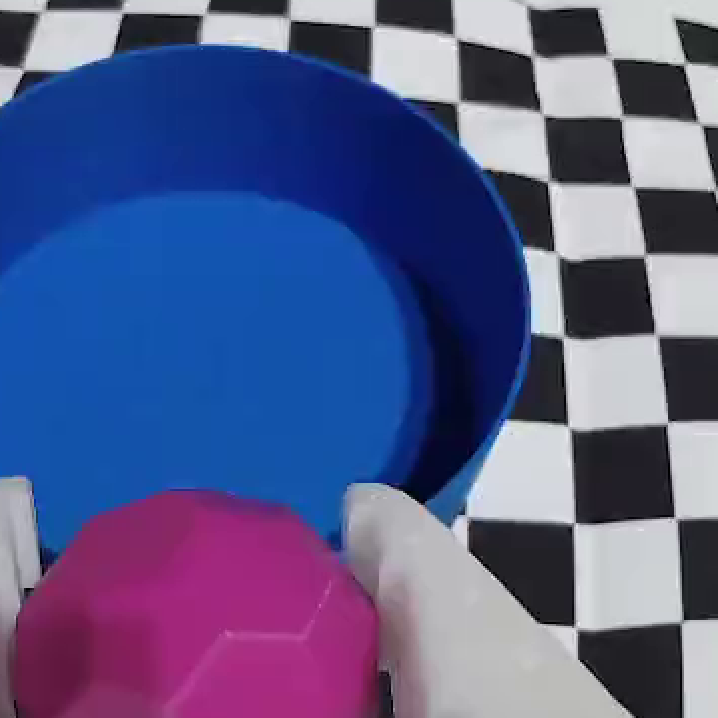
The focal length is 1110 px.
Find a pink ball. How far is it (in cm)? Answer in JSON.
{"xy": [195, 664], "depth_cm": 8.1}
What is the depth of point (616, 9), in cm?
25.9
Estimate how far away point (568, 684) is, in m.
0.077
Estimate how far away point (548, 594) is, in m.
0.179
